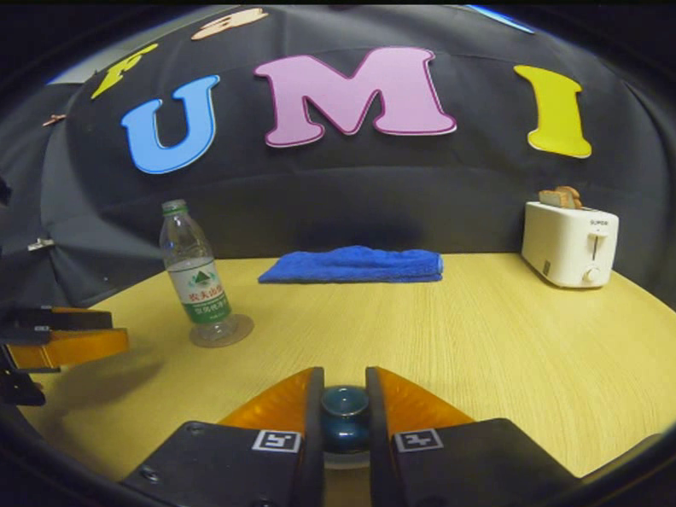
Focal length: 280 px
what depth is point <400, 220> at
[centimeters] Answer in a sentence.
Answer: Point <400, 220> sits about 61.3 cm away.
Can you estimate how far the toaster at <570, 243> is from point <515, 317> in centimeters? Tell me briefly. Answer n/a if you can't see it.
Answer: Around 19.4 cm, point to point.
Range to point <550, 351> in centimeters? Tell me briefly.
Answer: About 24.6 cm.
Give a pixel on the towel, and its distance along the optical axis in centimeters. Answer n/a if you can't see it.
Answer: <354, 265>, 59.3 cm
